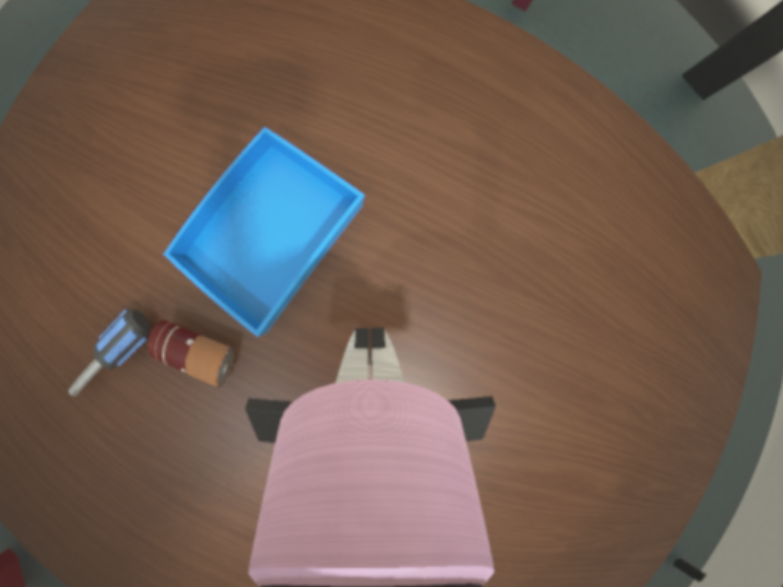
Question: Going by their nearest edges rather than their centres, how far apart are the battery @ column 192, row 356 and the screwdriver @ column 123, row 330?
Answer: ~10 millimetres

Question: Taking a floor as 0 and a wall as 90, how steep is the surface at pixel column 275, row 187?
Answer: ~0°

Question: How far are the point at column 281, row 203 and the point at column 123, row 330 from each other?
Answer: ~133 millimetres

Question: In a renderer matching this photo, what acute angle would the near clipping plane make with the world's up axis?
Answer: ~81°

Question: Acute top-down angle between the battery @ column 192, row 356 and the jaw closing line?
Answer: ~18°

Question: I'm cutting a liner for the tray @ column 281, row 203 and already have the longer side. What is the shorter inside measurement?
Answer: ~73 millimetres

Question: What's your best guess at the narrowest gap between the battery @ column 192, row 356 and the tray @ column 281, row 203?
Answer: ~18 millimetres

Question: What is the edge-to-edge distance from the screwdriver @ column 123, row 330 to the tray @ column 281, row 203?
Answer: ~45 millimetres

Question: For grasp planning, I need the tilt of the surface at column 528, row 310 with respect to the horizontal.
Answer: ~0°

